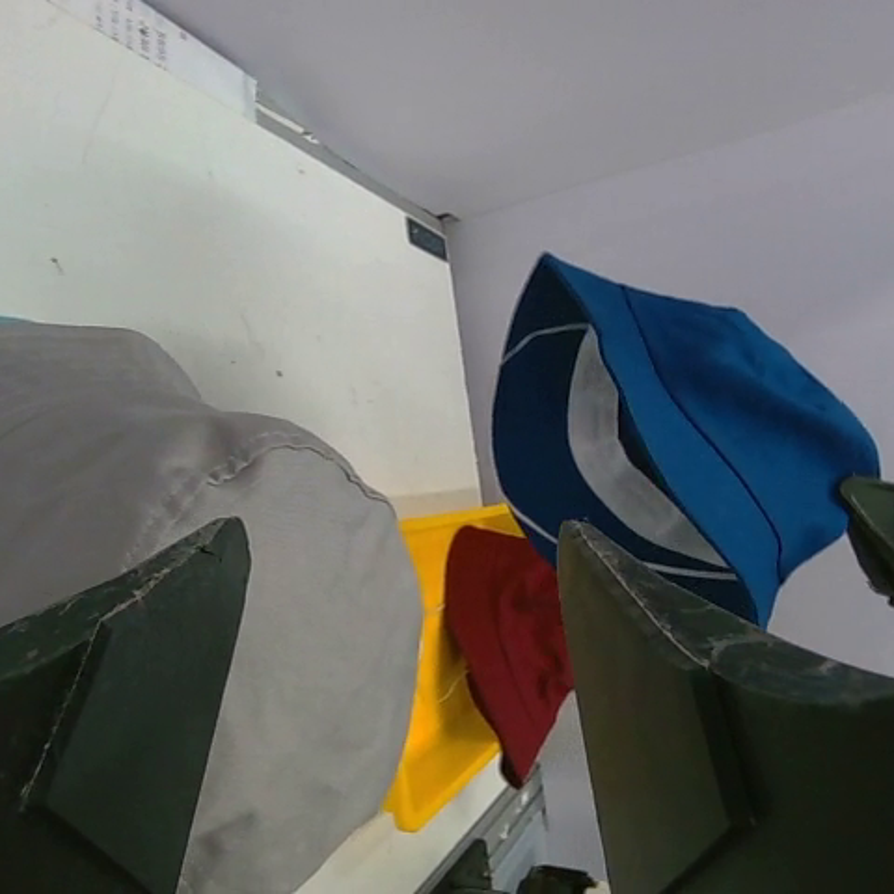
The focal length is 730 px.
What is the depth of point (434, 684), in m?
0.753
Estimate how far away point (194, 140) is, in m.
0.553
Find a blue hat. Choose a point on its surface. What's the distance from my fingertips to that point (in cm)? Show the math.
Where the fingertips would meet: at (399, 536), depth ≈ 14.9 cm
Blue hat: at (656, 419), depth ≈ 38.2 cm
Forward = object depth - fingertip depth = 38.2 - 14.9 = 23.3 cm
Right of the fingertips ≈ 12.6 cm
Down from the fingertips ≈ -3.5 cm
Distance = √(forward² + right² + down²) = √(23.3² + 12.6² + (-3.5)²) = 26.7 cm
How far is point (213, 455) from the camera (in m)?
0.209
